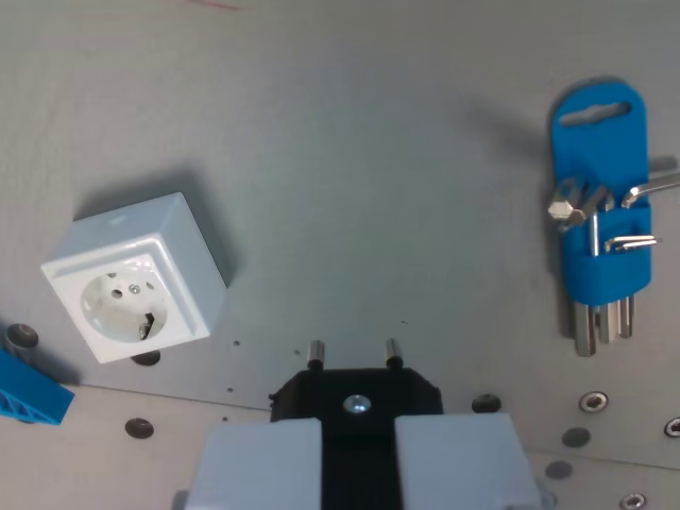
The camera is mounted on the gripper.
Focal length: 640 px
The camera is 0.309 metres above the table.
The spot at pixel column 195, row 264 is 0.026 metres above the table.
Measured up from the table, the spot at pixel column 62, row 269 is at 0.047 metres.
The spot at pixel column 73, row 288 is 0.050 metres above the table.
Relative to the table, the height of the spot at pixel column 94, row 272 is 0.050 metres.
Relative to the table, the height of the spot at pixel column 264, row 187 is 0.000 metres.
